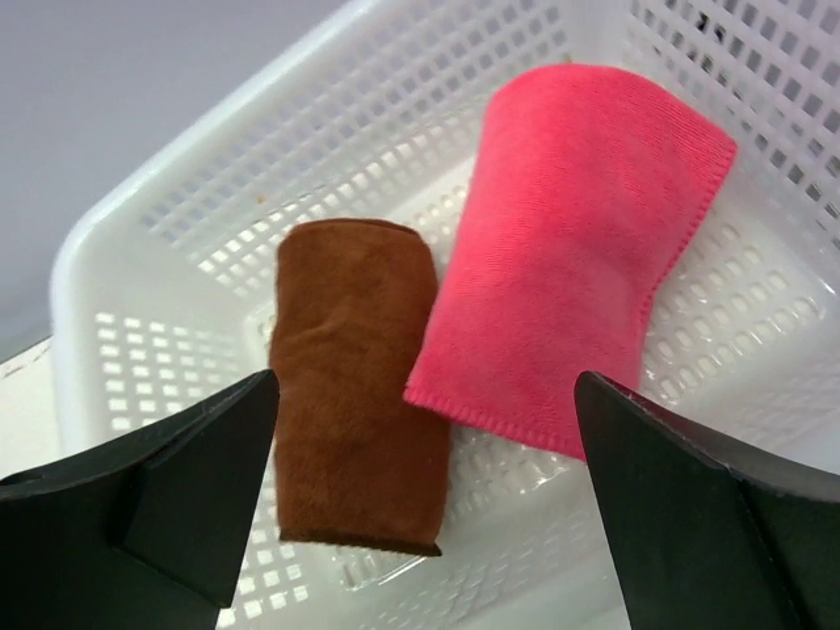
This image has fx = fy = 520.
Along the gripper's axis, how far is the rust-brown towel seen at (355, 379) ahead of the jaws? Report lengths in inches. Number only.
1.7
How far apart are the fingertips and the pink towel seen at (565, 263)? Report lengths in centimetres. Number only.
8.7
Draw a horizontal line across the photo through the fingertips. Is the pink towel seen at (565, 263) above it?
yes
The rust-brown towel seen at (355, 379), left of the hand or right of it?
left
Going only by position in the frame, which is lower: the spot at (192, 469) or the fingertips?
the spot at (192, 469)
